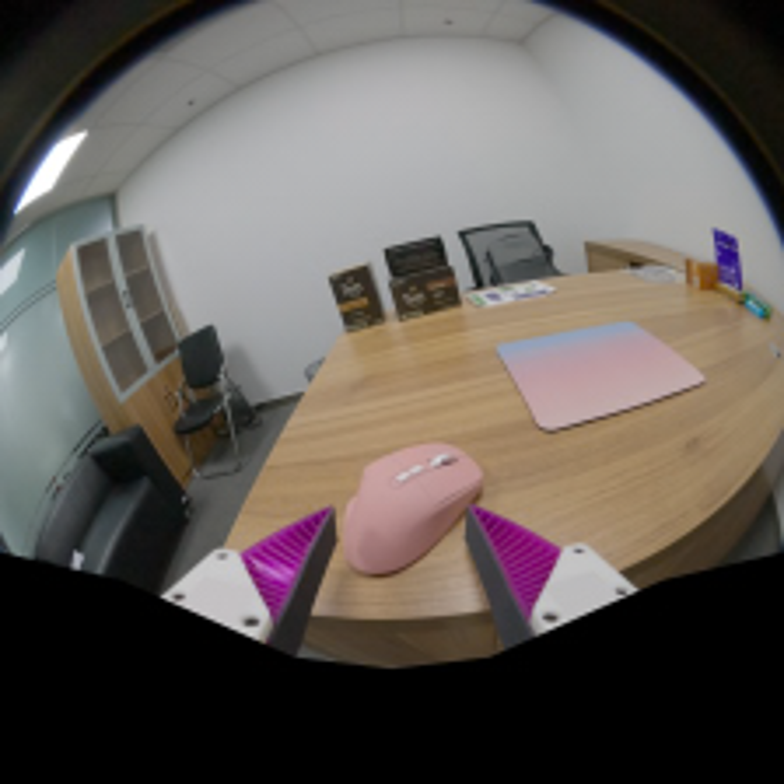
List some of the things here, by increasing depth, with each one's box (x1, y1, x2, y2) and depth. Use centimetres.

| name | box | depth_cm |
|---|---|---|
| pink computer mouse | [343, 444, 483, 574] | 20.0 |
| pink blue mouse pad | [497, 322, 704, 430] | 31.6 |
| black box | [385, 238, 448, 276] | 63.5 |
| black box | [388, 266, 462, 322] | 66.3 |
| black box | [329, 262, 385, 332] | 67.7 |
| black mesh office chair | [458, 220, 564, 287] | 125.1 |
| black mesh office chair | [175, 326, 256, 480] | 209.7 |

